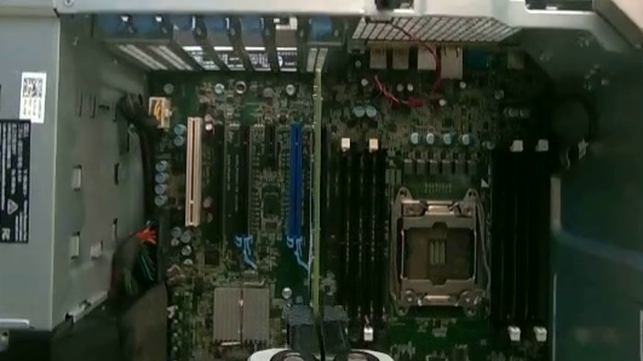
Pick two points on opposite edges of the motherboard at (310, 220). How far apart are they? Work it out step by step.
Actual size ≈ 31.4 cm
Edges: (160, 220), (547, 220)
Apparent size = 547 − 160 = 387 px
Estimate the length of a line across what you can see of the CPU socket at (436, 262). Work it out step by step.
Actual size ≈ 8.4 cm
Edges: (436, 201), (436, 305)
Apparent size = 305 − 201 = 104 px
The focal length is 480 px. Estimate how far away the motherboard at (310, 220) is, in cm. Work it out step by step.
Distance from the camera = focal length × actual size ÷ apparent size = 480 × 31.4 ÷ 387 = 38.9 cm
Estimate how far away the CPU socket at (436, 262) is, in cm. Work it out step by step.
Distance from the camera = focal length × actual size ÷ apparent size = 480 × 8.4 ÷ 104 = 38.8 cm
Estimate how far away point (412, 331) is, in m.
0.386
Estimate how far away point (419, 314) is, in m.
0.386
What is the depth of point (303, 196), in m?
0.388
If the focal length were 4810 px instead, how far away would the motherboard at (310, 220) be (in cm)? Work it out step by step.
Distance from the camera = focal length × actual size ÷ apparent size = 4810 × 31.4 ÷ 387 = 390.3 cm
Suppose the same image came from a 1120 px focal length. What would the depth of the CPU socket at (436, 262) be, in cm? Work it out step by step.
Distance from the camera = focal length × actual size ÷ apparent size = 1120 × 8.4 ÷ 104 = 90.5 cm
